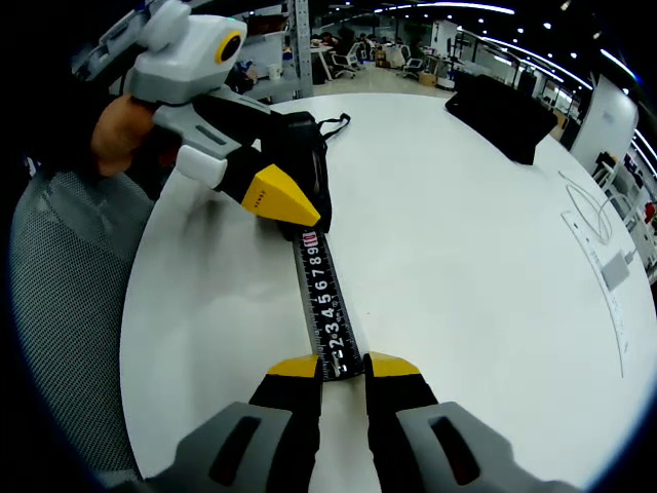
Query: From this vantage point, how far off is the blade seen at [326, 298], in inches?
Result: About 5.2 inches.
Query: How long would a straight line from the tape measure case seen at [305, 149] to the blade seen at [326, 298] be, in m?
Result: Somewhere around 0.095 meters.
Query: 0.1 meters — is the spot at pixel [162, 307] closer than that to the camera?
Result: No
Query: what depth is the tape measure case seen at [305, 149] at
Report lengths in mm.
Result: Close to 128 millimeters.
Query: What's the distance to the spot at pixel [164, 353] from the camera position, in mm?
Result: It's about 119 millimeters away.
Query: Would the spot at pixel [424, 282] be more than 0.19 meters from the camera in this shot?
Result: No
